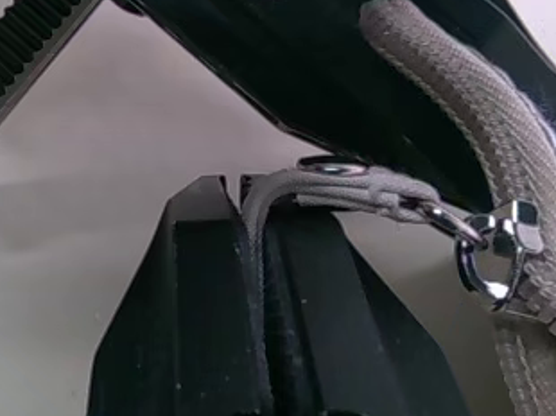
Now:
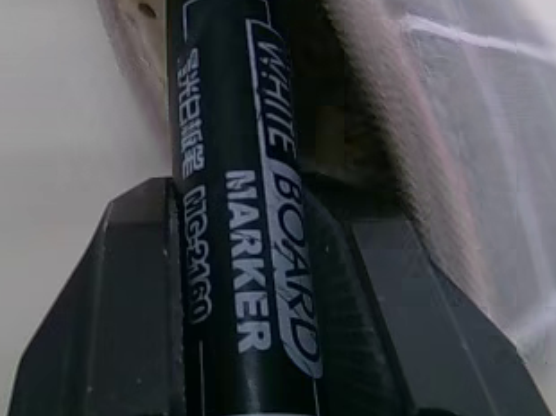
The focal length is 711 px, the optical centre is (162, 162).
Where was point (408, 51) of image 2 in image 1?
moved
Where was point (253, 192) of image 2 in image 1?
moved
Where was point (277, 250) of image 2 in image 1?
moved
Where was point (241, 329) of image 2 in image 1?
moved
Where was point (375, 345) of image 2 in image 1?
on the gripper
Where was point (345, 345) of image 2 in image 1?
on the gripper
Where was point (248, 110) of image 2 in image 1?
moved
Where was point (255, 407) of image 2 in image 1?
moved
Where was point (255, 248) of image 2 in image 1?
moved
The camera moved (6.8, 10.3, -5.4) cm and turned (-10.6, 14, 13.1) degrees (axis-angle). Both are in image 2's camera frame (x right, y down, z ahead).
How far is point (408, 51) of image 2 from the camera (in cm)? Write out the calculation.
Match in image 1: it moved, so can't triangulate
Depth ≈ 8.6 cm
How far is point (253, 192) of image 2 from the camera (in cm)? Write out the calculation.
Match in image 1: it moved, so can't triangulate
Depth ≈ 8.0 cm
